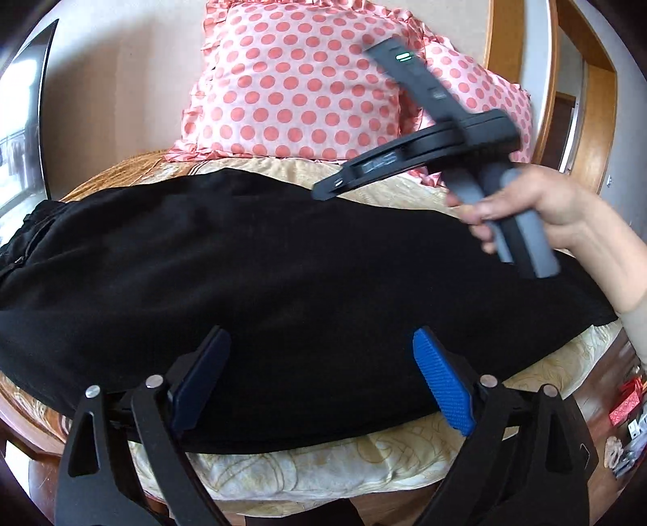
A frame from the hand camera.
Of the spot at (184, 333) and the pink polka-dot pillow at (299, 81), the camera is closer to the spot at (184, 333).
The pink polka-dot pillow at (299, 81) and the spot at (248, 397) sit about 496 mm from each other.
Between the spot at (437, 261) and the spot at (248, 397), the one lying at greater depth is the spot at (437, 261).
